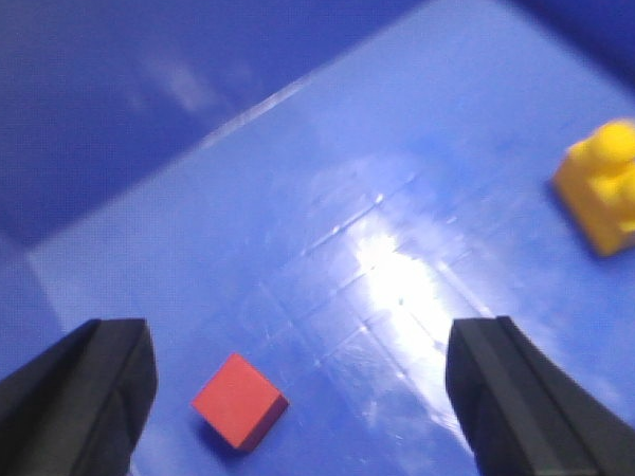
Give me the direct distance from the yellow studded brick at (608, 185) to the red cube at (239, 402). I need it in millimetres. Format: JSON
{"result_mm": 232}
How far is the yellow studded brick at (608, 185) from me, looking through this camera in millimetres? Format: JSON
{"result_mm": 297}
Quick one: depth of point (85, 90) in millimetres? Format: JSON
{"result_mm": 295}
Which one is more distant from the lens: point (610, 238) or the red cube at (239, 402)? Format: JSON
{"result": "point (610, 238)"}
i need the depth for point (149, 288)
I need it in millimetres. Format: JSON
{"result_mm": 340}
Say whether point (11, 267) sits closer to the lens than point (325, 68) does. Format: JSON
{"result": true}
